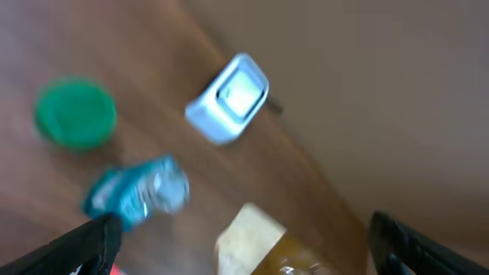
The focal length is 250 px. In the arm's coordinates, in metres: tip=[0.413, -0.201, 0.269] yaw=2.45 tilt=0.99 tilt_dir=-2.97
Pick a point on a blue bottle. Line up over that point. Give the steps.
Blue bottle: pixel (138, 192)
Where the gripper would land: (74, 204)
Gap right in the image: about 0.016 m
Gap up in the image: about 0.013 m
Image right, in the arm's axes = (cos(yaw), sin(yaw)) = (cos(2.45), sin(2.45)) = (-0.770, 0.638)
Image up, in the arm's axes = (-sin(yaw), cos(yaw)) = (-0.638, -0.770)
Move = gap right * image right + gap up * image up = 0.016 * (-0.770, 0.638) + 0.013 * (-0.638, -0.770) = (-0.021, 0.000) m
Goal = tip + move = (0.413, -0.201) + (-0.021, 0.000) = (0.392, -0.201) m
Length of the move = sqrt((-0.021)^2 + 0.000^2) = 0.021 m
Lined up already (within 0.02 m)? 0.021 >= 0.02, so no
